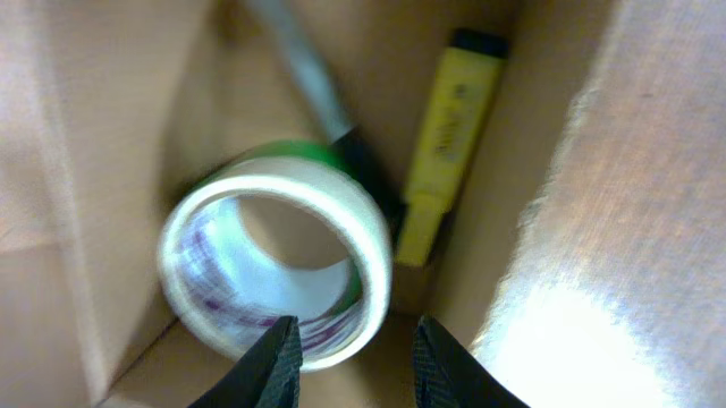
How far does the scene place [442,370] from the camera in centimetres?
6.5

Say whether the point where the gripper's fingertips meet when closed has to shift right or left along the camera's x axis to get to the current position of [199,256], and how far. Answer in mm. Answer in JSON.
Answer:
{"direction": "left", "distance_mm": 72}

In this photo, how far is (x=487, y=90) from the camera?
0.166 meters

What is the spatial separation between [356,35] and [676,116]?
152 millimetres

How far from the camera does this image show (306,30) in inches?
6.97

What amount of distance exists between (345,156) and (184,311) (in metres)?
0.105

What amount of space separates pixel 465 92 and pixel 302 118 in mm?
84

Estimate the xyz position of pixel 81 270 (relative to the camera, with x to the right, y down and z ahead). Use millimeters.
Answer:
(-102, 24, 131)

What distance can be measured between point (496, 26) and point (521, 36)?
0.62 inches

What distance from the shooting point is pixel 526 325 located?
8.89 inches

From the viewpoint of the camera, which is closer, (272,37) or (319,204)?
(319,204)

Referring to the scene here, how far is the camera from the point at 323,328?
0.185 meters

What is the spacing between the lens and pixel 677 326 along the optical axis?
0.209m

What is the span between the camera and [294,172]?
0.456 feet

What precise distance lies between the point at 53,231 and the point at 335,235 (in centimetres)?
20.9

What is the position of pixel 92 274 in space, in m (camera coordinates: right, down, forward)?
(-0.101, 0.026, 0.136)

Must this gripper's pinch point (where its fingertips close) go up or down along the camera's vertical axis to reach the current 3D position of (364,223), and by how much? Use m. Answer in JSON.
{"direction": "up", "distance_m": 0.027}

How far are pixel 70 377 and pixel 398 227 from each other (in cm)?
34.5

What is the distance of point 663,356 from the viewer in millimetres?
219

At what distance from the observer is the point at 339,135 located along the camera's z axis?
0.194m

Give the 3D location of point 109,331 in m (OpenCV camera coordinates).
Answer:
(-0.106, 0.053, 0.151)

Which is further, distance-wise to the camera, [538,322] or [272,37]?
[538,322]

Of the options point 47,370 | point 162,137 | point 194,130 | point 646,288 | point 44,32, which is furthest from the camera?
point 47,370

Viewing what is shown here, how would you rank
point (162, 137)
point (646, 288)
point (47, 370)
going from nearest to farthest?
point (162, 137) → point (646, 288) → point (47, 370)

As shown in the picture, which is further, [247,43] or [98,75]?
[247,43]

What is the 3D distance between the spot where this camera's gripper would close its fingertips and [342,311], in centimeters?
9.2

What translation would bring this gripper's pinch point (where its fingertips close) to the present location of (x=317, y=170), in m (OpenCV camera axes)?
(-0.018, -0.048, 0.054)
